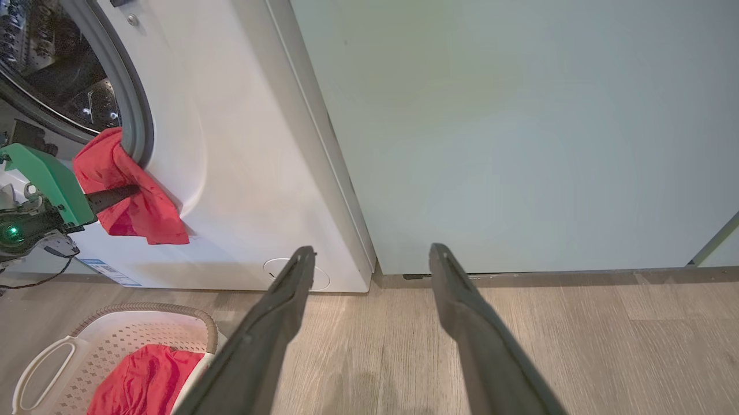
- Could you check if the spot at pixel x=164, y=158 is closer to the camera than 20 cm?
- No
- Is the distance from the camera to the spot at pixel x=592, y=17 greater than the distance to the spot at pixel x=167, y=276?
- No
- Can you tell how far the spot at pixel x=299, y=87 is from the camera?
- 24.6 cm
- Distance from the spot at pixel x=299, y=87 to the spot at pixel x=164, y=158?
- 21.0 cm
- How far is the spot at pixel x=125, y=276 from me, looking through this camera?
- 58.9 cm
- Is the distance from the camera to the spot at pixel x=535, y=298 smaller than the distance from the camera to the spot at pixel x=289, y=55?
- No
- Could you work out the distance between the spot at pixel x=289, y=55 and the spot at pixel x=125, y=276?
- 64.9 cm
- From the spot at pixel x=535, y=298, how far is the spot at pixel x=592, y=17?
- 41.2 cm
